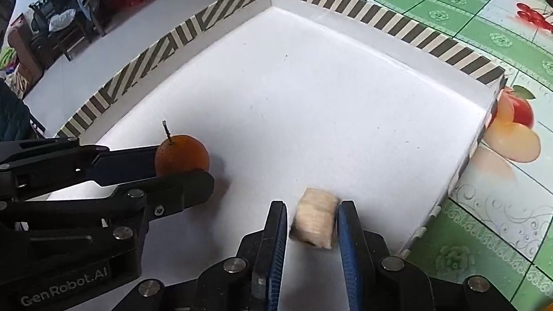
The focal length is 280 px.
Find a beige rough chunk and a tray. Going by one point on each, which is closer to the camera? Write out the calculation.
Beige rough chunk: at (315, 217), depth ≈ 11.9 cm
Tray: at (372, 10), depth ≈ 19.0 cm
Comparison: 11.9 < 19.0
Closer: beige rough chunk
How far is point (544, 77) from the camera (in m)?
0.18
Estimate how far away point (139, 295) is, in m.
0.06
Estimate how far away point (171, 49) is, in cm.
21.0
